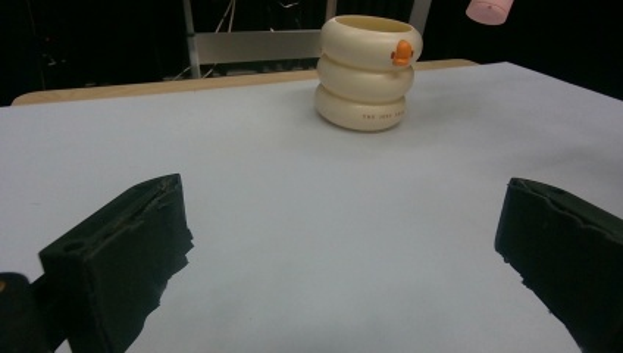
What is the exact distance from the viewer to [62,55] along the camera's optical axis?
57.98 inches

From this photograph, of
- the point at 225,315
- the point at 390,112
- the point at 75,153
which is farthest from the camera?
the point at 390,112

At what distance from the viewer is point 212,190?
244 mm

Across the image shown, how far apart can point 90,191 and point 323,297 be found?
0.613 feet

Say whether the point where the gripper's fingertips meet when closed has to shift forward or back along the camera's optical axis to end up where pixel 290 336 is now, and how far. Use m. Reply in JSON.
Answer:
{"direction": "forward", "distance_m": 0.044}

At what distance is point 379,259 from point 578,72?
3.360 feet

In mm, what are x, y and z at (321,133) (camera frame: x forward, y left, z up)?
(331, -10, 45)

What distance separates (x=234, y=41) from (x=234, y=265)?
1.72 meters

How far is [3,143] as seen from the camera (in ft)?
0.90

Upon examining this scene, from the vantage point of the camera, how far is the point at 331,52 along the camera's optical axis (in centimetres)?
30.8

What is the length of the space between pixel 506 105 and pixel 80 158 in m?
0.50

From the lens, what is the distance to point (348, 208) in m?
0.24

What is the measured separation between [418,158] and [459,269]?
131 millimetres

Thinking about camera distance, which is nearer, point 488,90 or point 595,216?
point 595,216

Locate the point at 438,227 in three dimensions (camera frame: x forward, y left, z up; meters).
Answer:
(0.229, -0.091, -0.036)

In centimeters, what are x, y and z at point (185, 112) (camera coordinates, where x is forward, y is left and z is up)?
(34.7, 13.7, 7.0)

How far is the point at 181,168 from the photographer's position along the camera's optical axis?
26.4 cm

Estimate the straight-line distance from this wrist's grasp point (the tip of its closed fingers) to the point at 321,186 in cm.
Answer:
14.5

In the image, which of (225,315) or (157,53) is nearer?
(225,315)

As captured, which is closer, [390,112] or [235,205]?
[235,205]

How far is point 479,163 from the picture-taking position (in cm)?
30.5

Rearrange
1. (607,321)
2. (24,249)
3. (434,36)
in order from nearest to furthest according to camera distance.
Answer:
(607,321), (24,249), (434,36)

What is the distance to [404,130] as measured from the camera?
0.35 meters

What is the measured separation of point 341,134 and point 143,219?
27.8 centimetres

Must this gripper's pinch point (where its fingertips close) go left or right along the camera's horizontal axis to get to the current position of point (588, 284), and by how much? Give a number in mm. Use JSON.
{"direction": "right", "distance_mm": 47}

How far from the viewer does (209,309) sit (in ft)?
0.54

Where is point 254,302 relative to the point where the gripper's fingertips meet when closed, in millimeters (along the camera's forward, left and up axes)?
(57, 40, -60)
